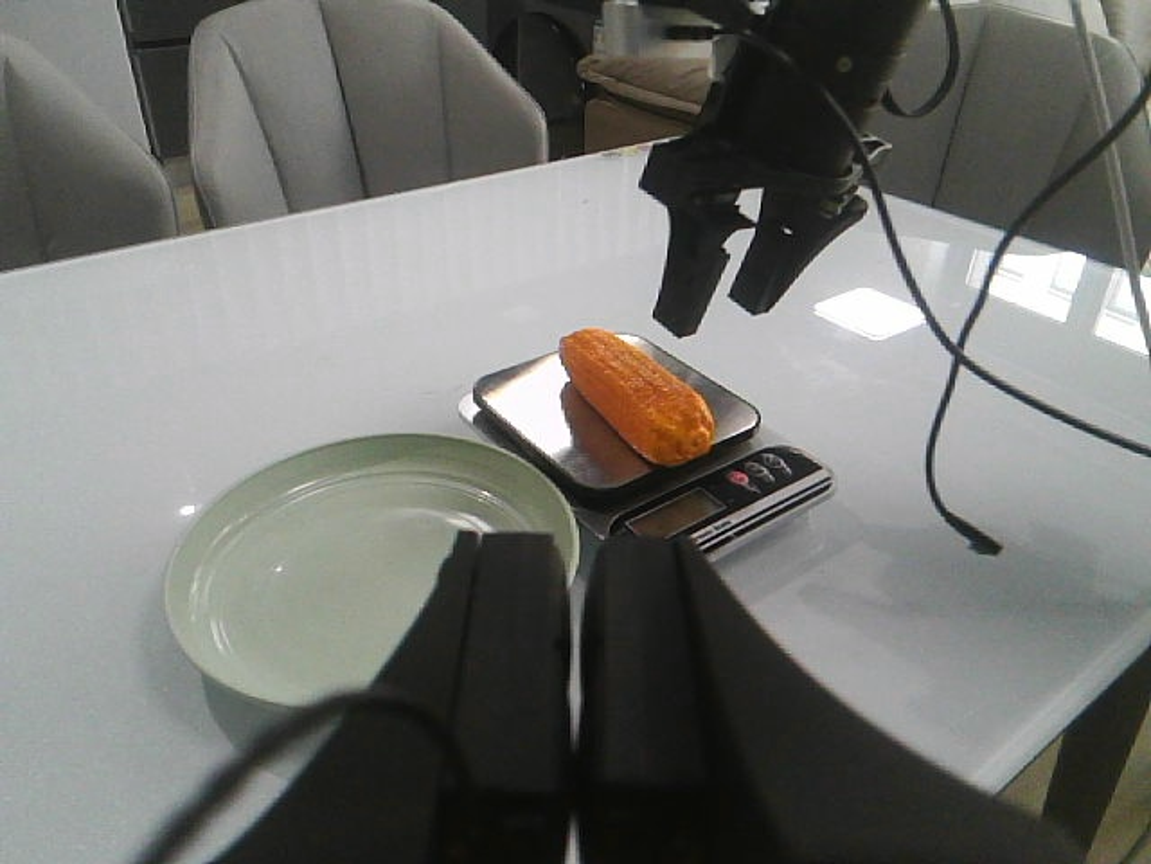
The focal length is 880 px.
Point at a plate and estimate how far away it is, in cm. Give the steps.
Pixel: (301, 576)
Opposite edges: (182, 645), (530, 465)
Apparent size = sqrt((530 - 182)^2 + (645 - 465)^2) = 392 px
Physical size ≈ 19.5 cm
Depth = focal length * physical size / apparent size = 880 * 19.5 / 392 = 43.8 cm
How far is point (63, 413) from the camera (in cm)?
59.3
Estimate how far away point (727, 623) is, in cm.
8.9
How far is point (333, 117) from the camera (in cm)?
120.2
